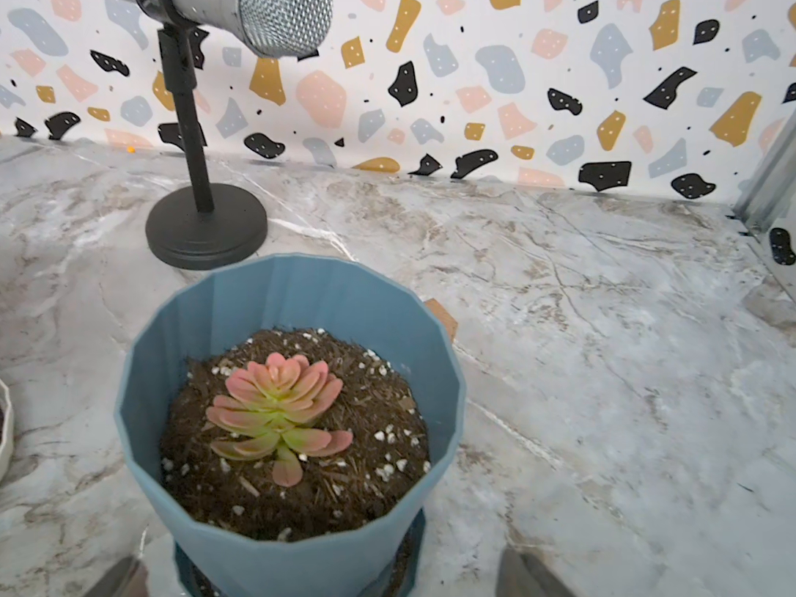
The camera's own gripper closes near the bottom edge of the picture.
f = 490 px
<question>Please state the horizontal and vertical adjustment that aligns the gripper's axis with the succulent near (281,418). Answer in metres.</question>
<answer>Left 0.023 metres, then down 0.054 metres.</answer>
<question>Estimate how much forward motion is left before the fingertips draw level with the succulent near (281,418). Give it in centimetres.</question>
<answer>11.1 centimetres.</answer>
